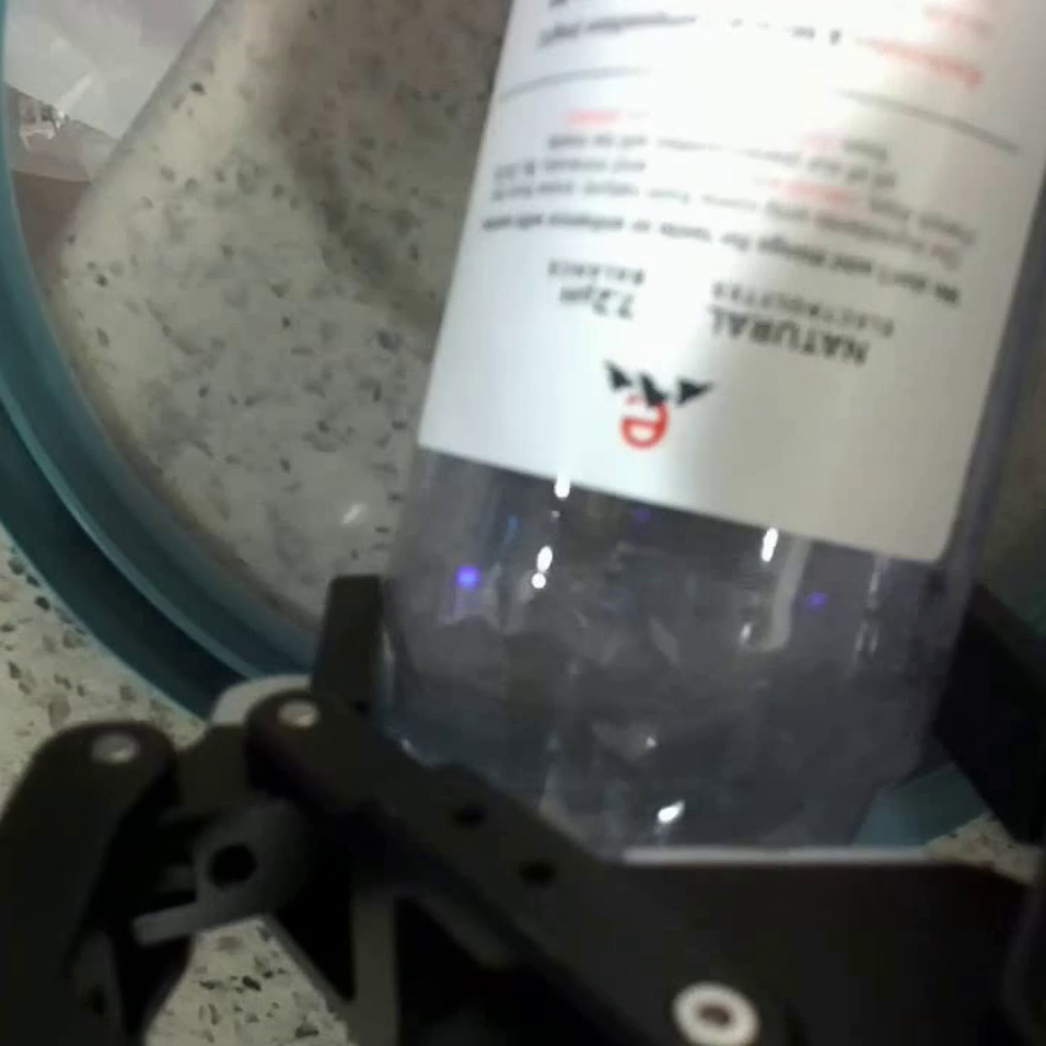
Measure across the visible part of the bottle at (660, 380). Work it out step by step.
True size ≈ 7.2 cm
Edge pixels: (440, 331), (993, 456)
Size in pixels = √((993 − 440)² + (456 − 331)²) = 567 px
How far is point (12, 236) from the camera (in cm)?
18.4
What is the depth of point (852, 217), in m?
0.119
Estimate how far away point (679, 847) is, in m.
0.132
